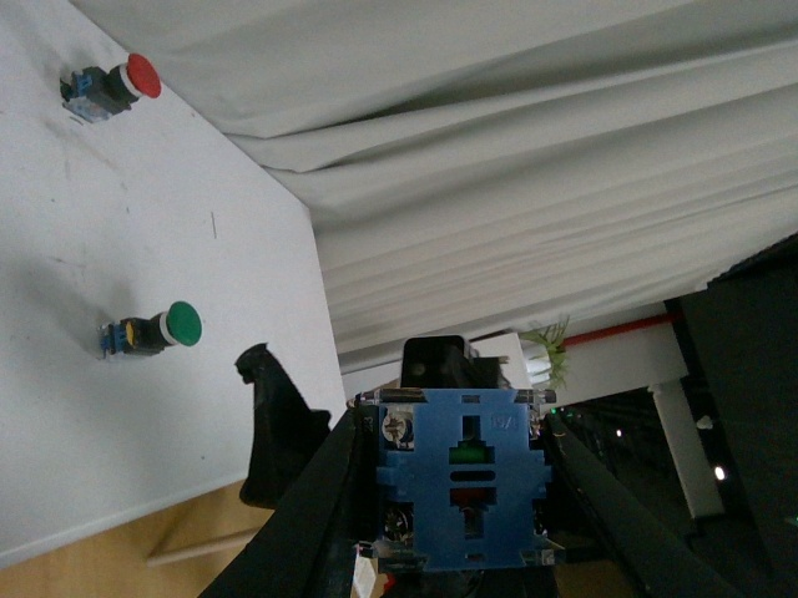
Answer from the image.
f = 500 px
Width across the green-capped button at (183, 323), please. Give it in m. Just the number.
0.03
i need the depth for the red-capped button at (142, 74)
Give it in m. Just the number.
0.43
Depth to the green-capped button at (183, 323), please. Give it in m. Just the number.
0.40
